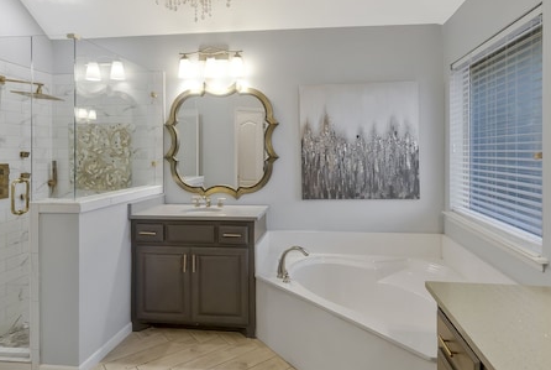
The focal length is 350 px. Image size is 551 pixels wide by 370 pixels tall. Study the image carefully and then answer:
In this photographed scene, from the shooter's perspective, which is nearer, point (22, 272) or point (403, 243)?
point (22, 272)

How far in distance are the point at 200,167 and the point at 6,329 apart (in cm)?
181

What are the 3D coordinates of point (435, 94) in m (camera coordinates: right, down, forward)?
(1.33, -0.75, 2.78)

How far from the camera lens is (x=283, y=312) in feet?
7.73

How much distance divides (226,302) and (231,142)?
1308 millimetres

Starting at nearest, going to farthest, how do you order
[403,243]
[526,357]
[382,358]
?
[526,357]
[382,358]
[403,243]

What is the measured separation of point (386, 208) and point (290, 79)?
4.50ft

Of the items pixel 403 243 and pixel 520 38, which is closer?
pixel 520 38

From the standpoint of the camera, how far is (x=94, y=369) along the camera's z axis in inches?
90.0

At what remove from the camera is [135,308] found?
2.72 meters

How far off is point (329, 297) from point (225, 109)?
1.79 m

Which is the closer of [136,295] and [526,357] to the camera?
[526,357]

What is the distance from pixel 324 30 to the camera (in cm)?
287

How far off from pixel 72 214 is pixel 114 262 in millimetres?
525

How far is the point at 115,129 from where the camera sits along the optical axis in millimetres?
2876

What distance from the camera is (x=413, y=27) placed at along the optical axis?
2770mm

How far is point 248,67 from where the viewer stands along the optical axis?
118 inches

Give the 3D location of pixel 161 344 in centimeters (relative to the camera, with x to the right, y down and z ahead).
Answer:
(-81, 112, 257)

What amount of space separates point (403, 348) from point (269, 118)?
6.50ft

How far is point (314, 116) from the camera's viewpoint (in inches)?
114

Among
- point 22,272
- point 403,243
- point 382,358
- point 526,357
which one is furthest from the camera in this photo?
point 403,243

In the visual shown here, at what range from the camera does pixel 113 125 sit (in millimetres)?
2849

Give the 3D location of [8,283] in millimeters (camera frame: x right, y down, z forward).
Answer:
(-1949, 711, 2649)
